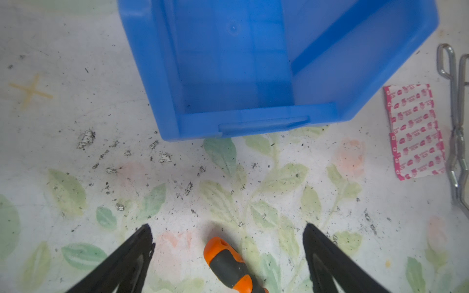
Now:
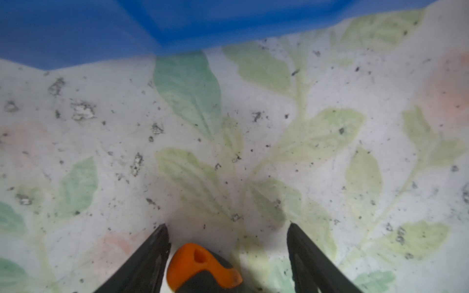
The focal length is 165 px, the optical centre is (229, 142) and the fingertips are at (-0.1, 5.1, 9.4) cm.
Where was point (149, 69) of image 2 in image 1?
[202, 139]
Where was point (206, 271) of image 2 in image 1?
[227, 250]
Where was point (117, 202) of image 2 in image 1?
[173, 211]
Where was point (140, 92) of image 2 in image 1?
[196, 150]
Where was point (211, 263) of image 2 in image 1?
[229, 247]
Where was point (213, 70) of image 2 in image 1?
[233, 141]
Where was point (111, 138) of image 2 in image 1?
[177, 173]
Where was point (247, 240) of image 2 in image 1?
[247, 240]
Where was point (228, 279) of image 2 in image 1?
[238, 258]
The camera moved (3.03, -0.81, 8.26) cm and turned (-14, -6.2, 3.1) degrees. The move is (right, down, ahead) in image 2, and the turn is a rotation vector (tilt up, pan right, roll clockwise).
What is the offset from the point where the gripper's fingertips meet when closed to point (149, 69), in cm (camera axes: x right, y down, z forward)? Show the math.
In image 1: (202, 139)
Lens distortion: small
Corrected for the turn = (202, 139) rotated by (14, 6.2, -3.1) degrees = (218, 99)
Disparity in x = 218 − 149 = 69 px
Pixels from centre = 218 − 229 = -11 px
Depth = (focal length × move right − pixels from centre × move ahead) ÷ disparity = (165 × 3.03 − (-11) × 8.26) ÷ 69 = (499.95 − (-90.86)) ÷ 69 = 590.81 ÷ 69 = 8.6 cm
Right of the camera ≈ -4.2 cm
Down from the camera ≈ -3.5 cm
From the fingertips = (right, down, depth) − fingertips = (-4.2, -3.5, 8.6) − (-0.1, 5.1, 9.4) = (-4.1, -8.6, -0.8) cm
Between the fingers? no
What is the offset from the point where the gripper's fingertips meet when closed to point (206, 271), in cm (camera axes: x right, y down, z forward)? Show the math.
In image 1: (227, 250)
Lens distortion: small
Corrected for the turn = (227, 250) rotated by (14, 6.2, -3.1) degrees = (248, 199)
Disparity in y = 199 − 271 = -72 px
Pixels from centre = 199 − 142 = 57 px
Depth = (focal length × move down − pixels from centre × move ahead) ÷ disparity = (165 × (-0.81) − 57 × 8.26) ÷ (-72) = (-133.65 − 470.82) ÷ (-72) = -604.47 ÷ (-72) = 8.4 cm
Right of the camera ≈ -1.2 cm
Down from the camera ≈ 6.2 cm
From the fingertips = (right, down, depth) − fingertips = (-1.2, 6.2, 8.4) − (-0.1, 5.1, 9.4) = (-1.1, 1.1, -1.0) cm
Between the fingers? yes
